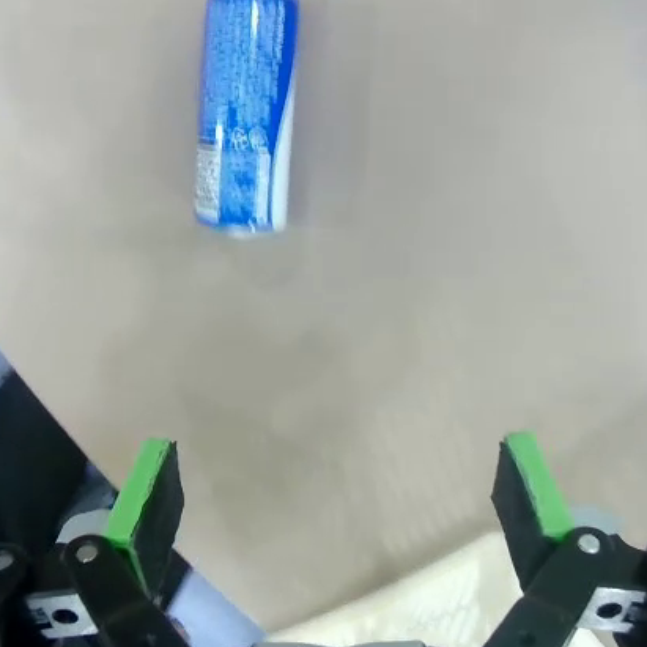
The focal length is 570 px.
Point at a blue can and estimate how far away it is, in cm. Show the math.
Location: (247, 110)
Opposite edges: (198, 107), (292, 112)
Size in pixels = sqrt((292 - 198)^2 + (112 - 107)^2) = 94 px
Real size ≈ 5.2 cm
Distance = focal length * real size / size in pixels = 570 * 5.2 / 94 = 31.5 cm
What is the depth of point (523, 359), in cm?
33.5
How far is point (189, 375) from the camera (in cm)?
39.3
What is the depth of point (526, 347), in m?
0.333
